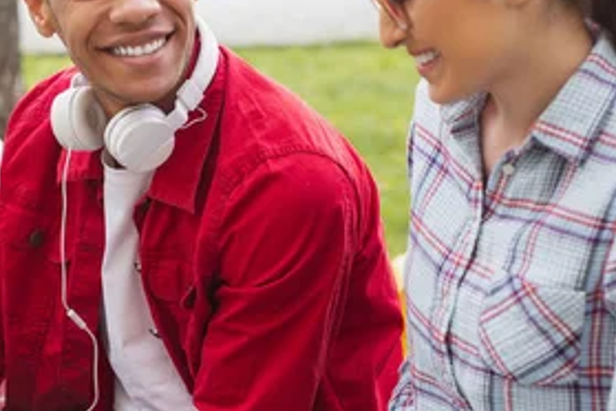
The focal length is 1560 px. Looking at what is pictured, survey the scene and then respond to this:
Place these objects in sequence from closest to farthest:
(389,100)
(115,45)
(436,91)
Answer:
(436,91), (115,45), (389,100)

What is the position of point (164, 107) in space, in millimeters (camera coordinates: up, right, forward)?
(173, -253, 2732)

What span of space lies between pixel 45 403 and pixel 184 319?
1.29 feet

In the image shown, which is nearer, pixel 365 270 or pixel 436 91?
pixel 436 91

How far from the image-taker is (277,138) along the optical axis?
263 centimetres

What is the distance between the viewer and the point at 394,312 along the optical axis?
2.82m

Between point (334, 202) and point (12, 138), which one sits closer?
point (334, 202)

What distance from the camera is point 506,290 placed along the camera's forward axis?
7.16 feet

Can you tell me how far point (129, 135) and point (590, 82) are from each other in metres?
0.82

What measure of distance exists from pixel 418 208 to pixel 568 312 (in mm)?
416

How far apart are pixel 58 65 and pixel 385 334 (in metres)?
8.60

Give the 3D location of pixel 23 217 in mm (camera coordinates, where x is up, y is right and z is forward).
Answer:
(-23, -533, 2882)

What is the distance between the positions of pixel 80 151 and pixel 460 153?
0.80 meters

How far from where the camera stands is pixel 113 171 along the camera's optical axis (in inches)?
110

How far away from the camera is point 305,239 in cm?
255

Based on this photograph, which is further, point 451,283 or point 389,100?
point 389,100

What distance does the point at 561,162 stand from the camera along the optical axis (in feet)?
7.17

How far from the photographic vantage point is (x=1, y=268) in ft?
9.54

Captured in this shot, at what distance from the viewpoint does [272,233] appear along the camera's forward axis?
255cm

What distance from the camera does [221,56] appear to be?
278 cm

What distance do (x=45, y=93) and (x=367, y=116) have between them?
6306mm

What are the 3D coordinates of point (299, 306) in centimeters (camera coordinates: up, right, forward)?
(-16, -1, 256)

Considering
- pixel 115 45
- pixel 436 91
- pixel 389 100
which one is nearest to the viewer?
pixel 436 91
